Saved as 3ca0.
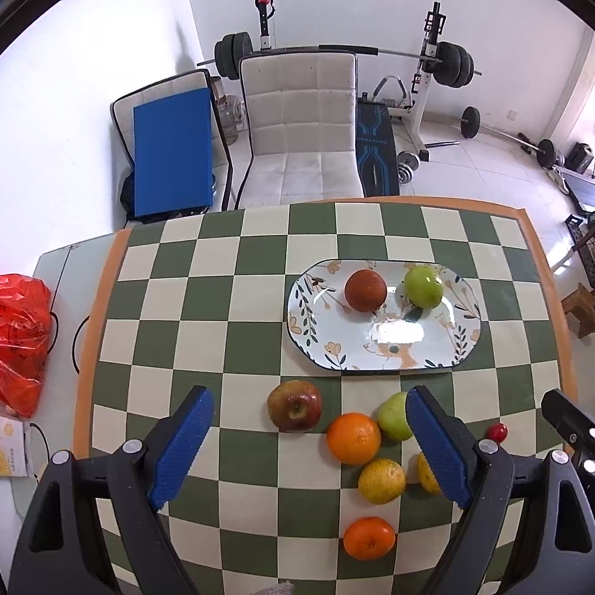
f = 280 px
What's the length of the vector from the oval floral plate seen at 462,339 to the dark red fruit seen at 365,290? 6.4 inches
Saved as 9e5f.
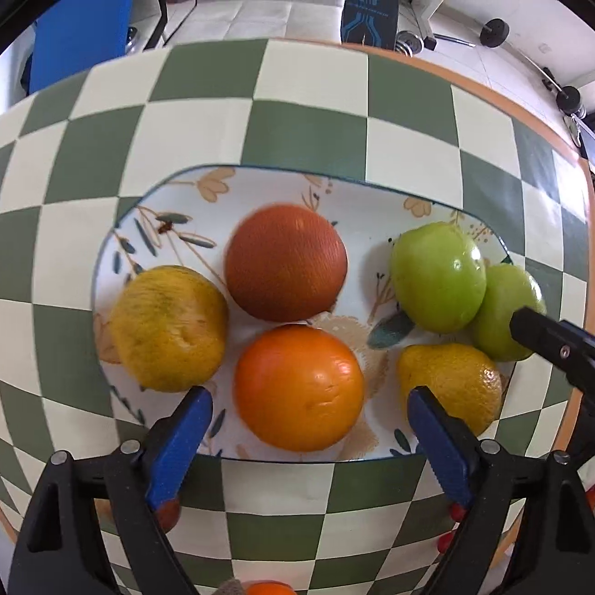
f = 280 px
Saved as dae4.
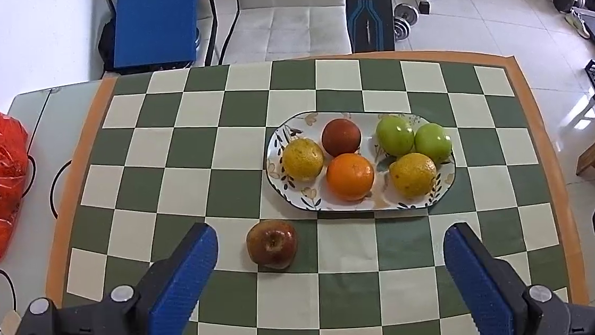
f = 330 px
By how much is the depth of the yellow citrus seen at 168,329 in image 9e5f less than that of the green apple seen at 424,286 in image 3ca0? 9.8 inches
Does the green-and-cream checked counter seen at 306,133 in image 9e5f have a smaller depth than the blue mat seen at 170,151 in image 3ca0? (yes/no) Yes
